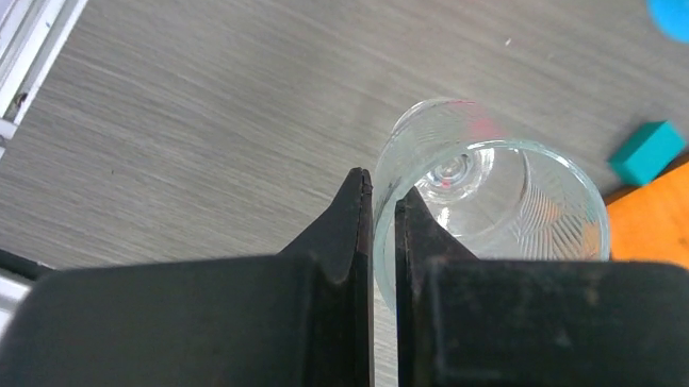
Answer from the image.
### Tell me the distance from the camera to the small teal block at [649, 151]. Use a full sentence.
From where the picture was taken, the small teal block at [649, 151] is about 350 millimeters away.

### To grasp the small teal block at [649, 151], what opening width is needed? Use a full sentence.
To grasp the small teal block at [649, 151], the gripper must open about 33 millimeters.

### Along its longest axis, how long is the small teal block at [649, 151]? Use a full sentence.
The actual length of the small teal block at [649, 151] is close to 57 millimeters.

